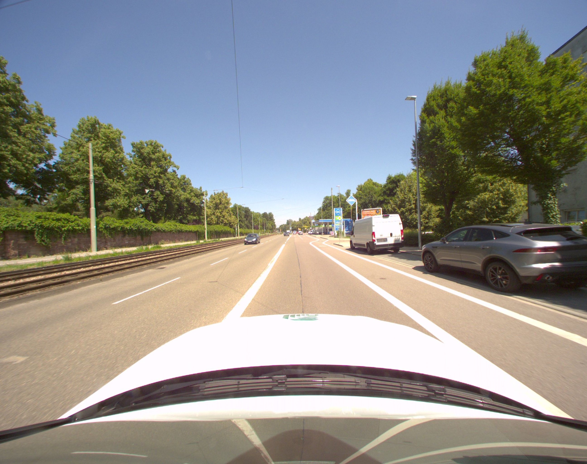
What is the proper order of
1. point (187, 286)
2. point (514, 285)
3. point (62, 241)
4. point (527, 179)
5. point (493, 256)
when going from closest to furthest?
point (514, 285) → point (493, 256) → point (187, 286) → point (527, 179) → point (62, 241)

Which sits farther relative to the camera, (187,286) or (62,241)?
(62,241)

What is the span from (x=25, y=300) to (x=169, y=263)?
6.94m

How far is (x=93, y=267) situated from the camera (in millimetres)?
11988

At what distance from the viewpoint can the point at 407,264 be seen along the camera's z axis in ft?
32.1

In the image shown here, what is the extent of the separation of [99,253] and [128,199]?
10600 millimetres

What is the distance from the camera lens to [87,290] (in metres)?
6.82

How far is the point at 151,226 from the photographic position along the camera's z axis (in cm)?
2921

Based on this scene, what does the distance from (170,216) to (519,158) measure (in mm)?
48397

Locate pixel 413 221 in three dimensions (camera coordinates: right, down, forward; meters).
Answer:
(14.37, -1.11, 27.13)

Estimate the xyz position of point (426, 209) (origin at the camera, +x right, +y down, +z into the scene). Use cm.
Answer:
(1626, -271, 2780)

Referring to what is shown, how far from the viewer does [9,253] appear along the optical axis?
14763 millimetres

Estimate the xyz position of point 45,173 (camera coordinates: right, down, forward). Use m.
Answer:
(-25.75, -5.71, 22.42)

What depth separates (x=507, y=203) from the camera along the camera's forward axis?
76.3ft

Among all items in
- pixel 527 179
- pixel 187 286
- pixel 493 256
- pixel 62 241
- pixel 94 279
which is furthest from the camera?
pixel 62 241

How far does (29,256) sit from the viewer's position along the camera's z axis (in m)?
15.8

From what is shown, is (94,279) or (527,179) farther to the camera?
(527,179)

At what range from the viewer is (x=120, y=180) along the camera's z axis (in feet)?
88.7

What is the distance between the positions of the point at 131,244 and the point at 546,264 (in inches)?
1303

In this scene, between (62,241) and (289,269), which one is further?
(62,241)

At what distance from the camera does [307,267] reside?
918 cm

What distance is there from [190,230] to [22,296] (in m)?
36.7

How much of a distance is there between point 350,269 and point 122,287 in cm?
777
